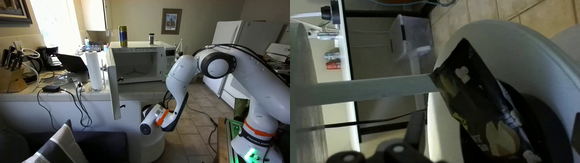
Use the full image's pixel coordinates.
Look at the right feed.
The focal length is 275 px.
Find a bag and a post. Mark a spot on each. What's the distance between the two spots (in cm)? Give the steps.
Bag: pixel (482, 107), depth ≈ 28.9 cm
Post: pixel (374, 89), depth ≈ 41.4 cm
Offset in the image plane ≈ 14.8 cm
Depth offset = 41.4 − 28.9 = 12.5 cm
Distance = √(offset in the image plane² + depth offset²) = √(14.8² + 12.5²) = 19.4 cm
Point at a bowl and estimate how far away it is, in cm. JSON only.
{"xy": [559, 145], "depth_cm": 27.2}
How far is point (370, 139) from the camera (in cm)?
261.7
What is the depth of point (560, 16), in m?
1.10
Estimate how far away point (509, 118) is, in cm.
26.9
